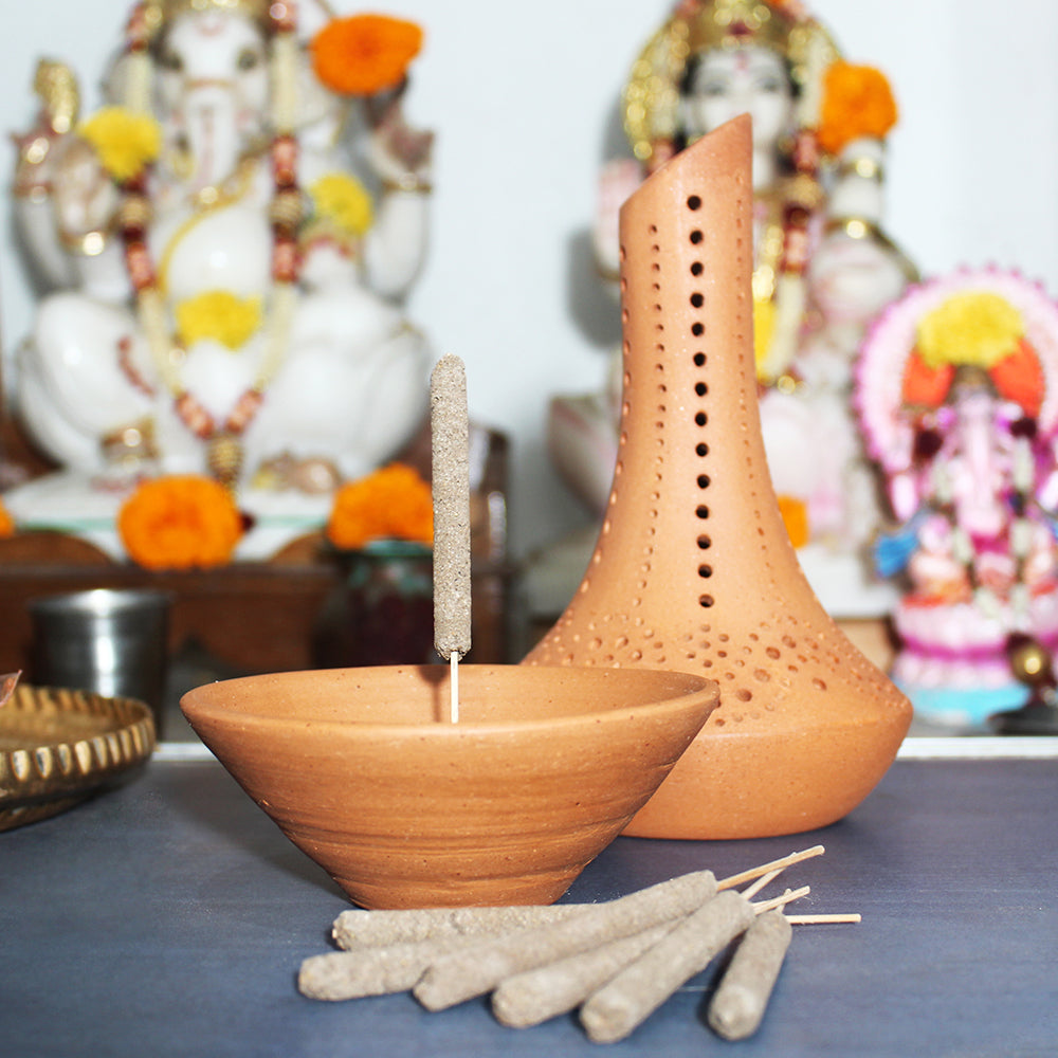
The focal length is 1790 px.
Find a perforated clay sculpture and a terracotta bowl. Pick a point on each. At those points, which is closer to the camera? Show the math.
Perforated clay sculpture: pixel (716, 534), depth: about 54.7 cm
Terracotta bowl: pixel (452, 776), depth: about 40.4 cm
Depths: 40.4 < 54.7
Closer: terracotta bowl
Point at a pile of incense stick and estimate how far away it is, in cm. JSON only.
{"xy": [578, 955], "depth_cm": 39.0}
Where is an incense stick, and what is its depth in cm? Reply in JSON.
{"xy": [452, 514], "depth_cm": 43.9}
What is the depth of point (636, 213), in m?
0.562
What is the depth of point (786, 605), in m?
0.545
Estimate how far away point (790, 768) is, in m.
0.511
